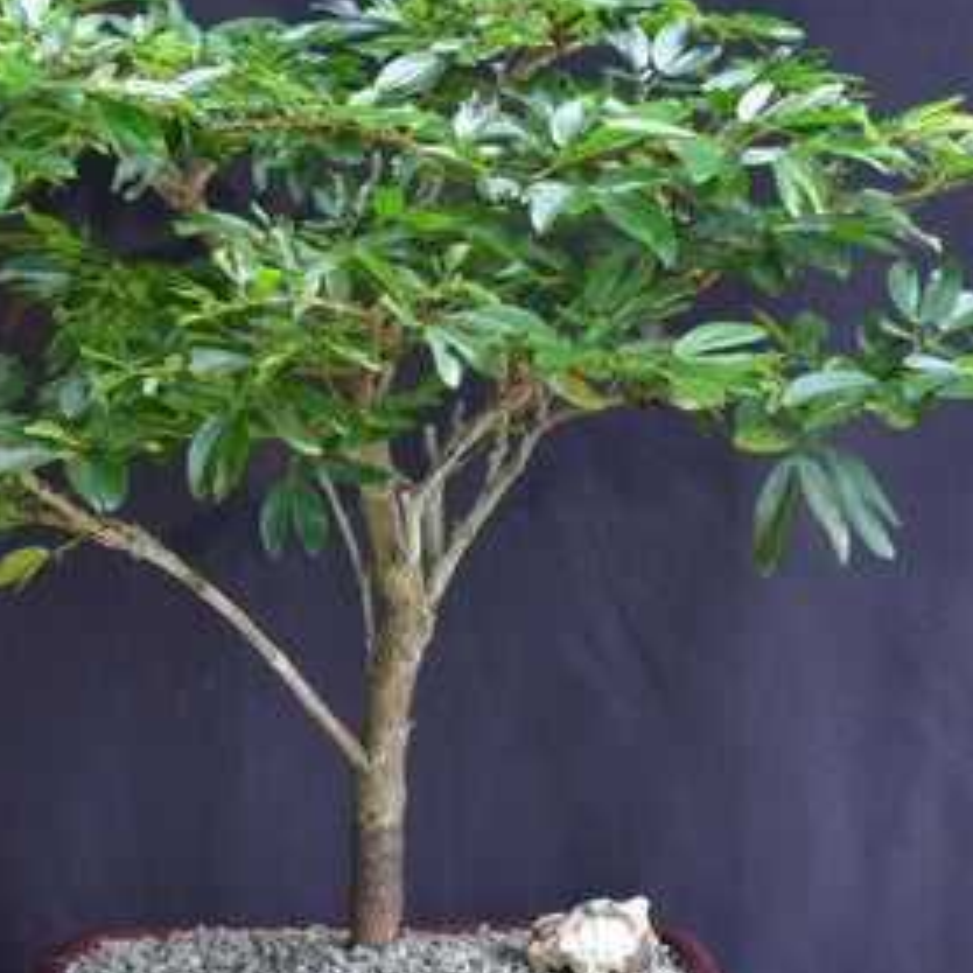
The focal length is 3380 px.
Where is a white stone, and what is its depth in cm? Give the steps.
Position in the image: (596, 939)
Edge pixels: (530, 946), (656, 936)
Size in the image = sqrt((656 - 530)**2 + (946 - 936)**2) = 126 px
Physical size ~ 4.2 cm
Distance = focal length * physical size / size in the image = 3380 * 4.2 / 126 = 112.7 cm
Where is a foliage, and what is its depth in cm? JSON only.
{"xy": [362, 281], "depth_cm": 106.2}
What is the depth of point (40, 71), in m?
0.994
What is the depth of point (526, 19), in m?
1.092
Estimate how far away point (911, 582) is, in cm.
132.6
